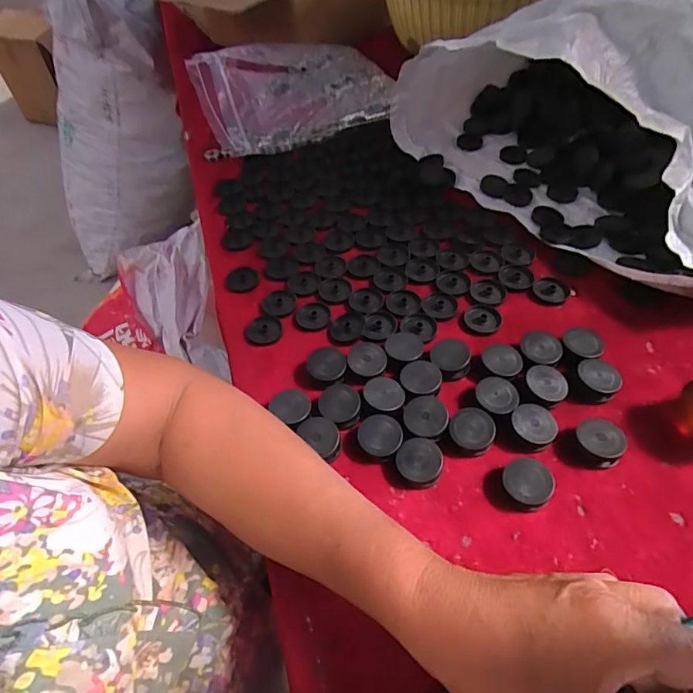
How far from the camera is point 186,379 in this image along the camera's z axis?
0.307 m

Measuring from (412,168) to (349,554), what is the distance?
1.574ft

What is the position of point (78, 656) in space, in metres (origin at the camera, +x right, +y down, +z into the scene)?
(-0.129, 0.149, 0.224)

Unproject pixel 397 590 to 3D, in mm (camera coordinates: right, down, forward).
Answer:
(24, 115, 221)

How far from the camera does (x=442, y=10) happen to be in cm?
65.9

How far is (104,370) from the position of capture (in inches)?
10.39

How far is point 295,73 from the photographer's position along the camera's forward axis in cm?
67.6

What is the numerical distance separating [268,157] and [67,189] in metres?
1.102

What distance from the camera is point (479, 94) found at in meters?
0.629

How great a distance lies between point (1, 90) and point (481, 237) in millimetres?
2594

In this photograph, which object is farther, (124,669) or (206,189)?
(206,189)

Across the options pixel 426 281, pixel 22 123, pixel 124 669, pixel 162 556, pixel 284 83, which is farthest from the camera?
pixel 22 123

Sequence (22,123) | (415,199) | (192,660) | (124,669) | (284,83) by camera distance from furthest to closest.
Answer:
(22,123) > (284,83) > (415,199) > (192,660) > (124,669)

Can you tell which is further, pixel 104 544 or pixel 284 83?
pixel 284 83

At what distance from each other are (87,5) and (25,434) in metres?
1.261

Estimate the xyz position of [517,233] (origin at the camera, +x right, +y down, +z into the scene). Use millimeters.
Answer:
(177, -116, 483)

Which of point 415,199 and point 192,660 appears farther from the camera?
point 415,199

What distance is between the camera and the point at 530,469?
321 millimetres

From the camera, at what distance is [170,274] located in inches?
33.07

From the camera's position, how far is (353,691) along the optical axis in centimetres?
26.8

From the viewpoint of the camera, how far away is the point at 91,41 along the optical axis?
3.602 ft

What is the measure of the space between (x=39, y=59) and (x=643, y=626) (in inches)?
103.30

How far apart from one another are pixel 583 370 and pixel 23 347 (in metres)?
0.370
